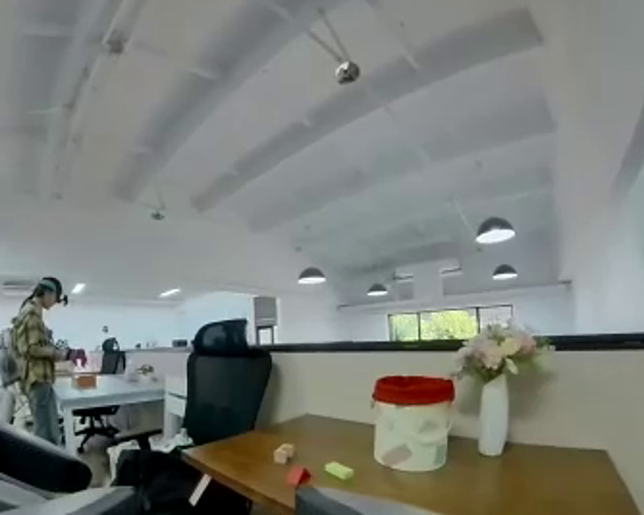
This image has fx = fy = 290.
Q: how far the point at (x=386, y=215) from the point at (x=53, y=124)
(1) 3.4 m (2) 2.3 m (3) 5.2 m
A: 3
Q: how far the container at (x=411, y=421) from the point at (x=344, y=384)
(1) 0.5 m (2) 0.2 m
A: 1
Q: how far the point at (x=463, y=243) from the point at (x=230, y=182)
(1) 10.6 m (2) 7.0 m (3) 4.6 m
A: 3
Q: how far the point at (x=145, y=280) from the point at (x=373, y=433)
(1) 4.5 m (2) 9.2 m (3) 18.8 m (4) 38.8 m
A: 1
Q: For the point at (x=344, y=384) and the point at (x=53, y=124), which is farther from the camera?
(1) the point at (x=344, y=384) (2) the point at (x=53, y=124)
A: 2
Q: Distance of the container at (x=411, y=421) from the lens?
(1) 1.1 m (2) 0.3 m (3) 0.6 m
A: 3
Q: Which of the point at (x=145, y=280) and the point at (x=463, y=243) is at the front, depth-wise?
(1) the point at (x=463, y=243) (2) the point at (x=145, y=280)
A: 2
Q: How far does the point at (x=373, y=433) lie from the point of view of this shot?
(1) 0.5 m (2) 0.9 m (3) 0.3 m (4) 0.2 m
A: 2
